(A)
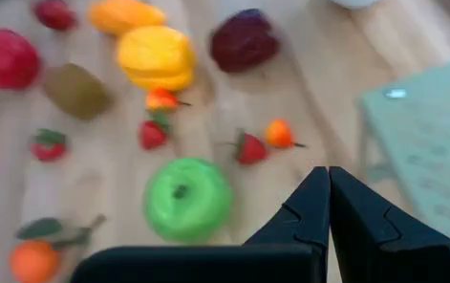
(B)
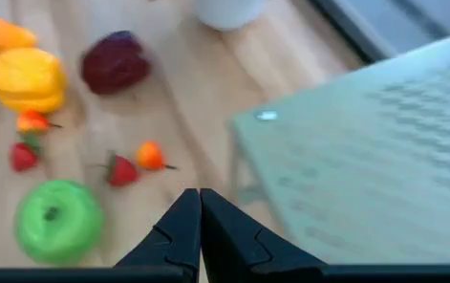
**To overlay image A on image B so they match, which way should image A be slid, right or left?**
left

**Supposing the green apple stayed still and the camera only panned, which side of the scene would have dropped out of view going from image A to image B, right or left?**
left

